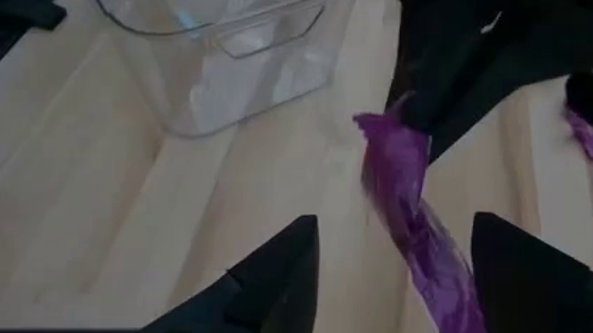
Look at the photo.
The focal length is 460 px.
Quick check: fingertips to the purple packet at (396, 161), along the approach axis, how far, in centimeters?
Approx. 3.4 cm.

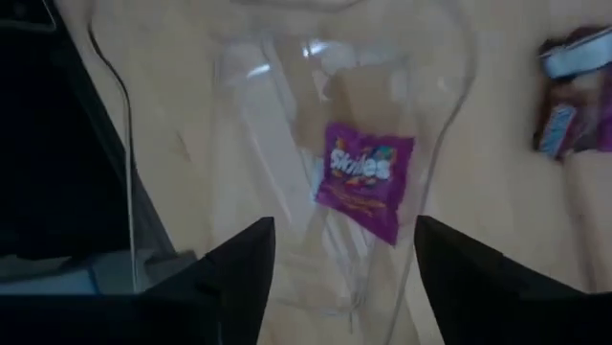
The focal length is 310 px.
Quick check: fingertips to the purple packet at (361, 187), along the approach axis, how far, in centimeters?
Approx. 12.0 cm.

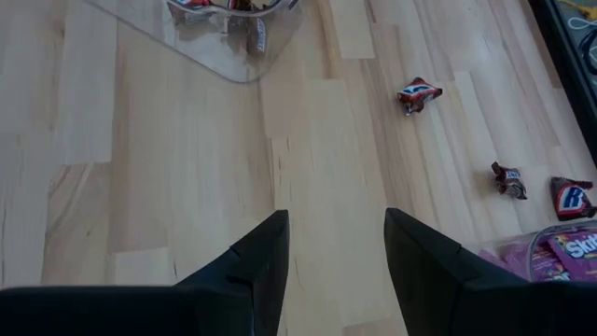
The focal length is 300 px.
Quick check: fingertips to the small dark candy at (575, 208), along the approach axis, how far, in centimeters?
Approx. 18.5 cm.

